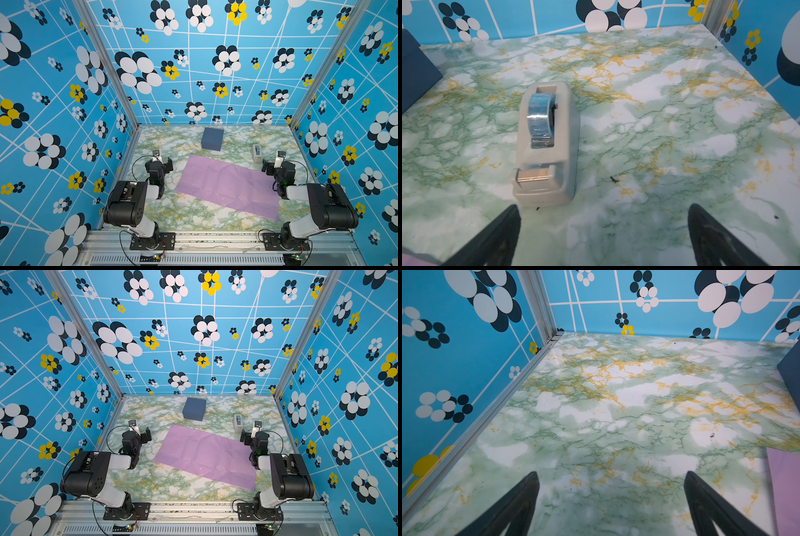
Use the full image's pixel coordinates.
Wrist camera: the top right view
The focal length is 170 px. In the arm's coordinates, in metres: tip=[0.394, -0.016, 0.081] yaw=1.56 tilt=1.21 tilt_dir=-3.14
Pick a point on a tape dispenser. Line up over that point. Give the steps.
Tape dispenser: pixel (547, 141)
Spot straight below the gripper: (603, 237)
Gap right in the image ≈ -0.053 m
Gap up in the image ≈ 0.066 m
Image right, in the arm's axes = (cos(yaw), sin(yaw)) = (cos(1.56), sin(1.56)) = (0.011, 1.000)
Image up, in the arm's axes = (-sin(yaw), cos(yaw)) = (-1.000, 0.011)
Move = gap right × image right + gap up × image up = -0.053 × (0.011, 1.000) + 0.066 × (-1.000, 0.011) = (-0.067, -0.052) m
Target = tip + move = (0.394, -0.016) + (-0.067, -0.052) = (0.327, -0.068) m
Distance to move = √((-0.067)² + (-0.052)²) = 0.085 m
Lined up before moving (within 0.02 m)? 0.085 ≥ 0.02, so no
